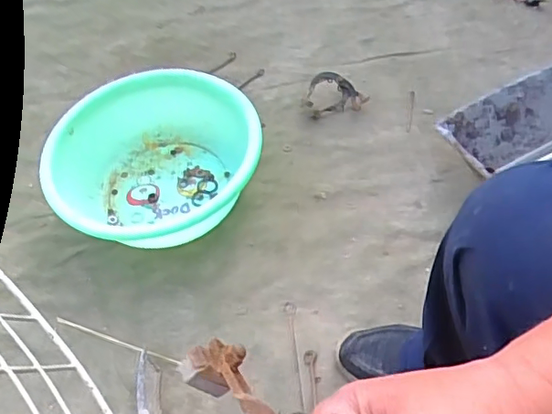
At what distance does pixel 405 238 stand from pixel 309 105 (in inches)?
12.26

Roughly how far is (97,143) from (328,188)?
418 millimetres

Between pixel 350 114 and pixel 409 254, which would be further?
pixel 350 114

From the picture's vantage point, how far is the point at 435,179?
0.941m

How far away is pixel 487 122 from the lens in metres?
0.895

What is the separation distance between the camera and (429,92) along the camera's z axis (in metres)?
1.050

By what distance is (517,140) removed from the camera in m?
0.923

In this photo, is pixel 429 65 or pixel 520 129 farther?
pixel 429 65

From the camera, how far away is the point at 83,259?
928mm

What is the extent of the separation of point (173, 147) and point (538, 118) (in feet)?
2.076

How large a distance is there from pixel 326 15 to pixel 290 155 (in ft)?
1.254

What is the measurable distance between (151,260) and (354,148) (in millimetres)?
398

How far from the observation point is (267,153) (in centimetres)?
101.0

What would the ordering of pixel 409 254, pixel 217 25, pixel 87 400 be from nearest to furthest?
pixel 87 400, pixel 409 254, pixel 217 25

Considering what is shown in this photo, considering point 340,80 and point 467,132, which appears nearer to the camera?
point 467,132

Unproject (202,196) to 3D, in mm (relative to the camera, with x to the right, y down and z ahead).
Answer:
(-129, -19, 982)

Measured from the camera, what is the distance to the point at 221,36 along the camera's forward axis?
119.4 cm

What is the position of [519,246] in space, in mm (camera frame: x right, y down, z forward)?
(139, 22, 320)

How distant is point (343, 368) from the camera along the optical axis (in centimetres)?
75.3

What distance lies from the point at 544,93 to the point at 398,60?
0.966 feet

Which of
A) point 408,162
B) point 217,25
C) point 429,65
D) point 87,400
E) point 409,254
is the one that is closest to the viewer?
point 87,400

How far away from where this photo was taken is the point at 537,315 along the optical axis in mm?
321

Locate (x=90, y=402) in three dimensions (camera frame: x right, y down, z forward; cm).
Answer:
(-25.5, 26.8, 76.9)
